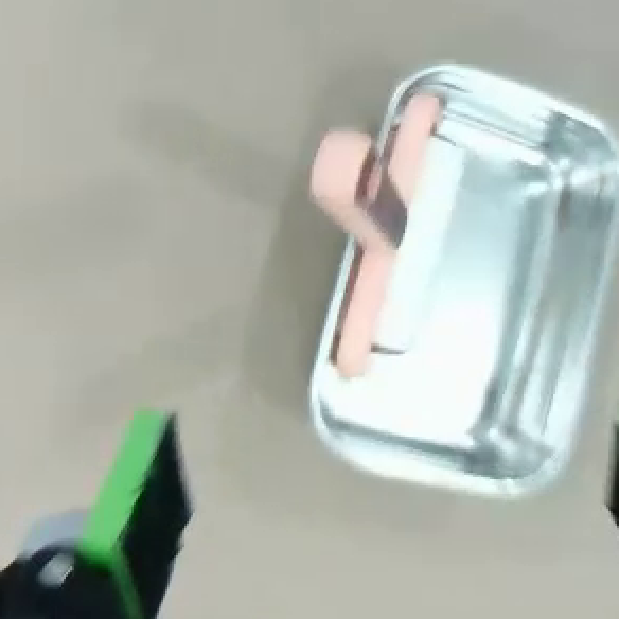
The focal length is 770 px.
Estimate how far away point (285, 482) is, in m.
0.371
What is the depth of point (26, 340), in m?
0.344
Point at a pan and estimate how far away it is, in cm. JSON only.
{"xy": [505, 306], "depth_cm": 40.8}
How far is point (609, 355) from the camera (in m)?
0.423
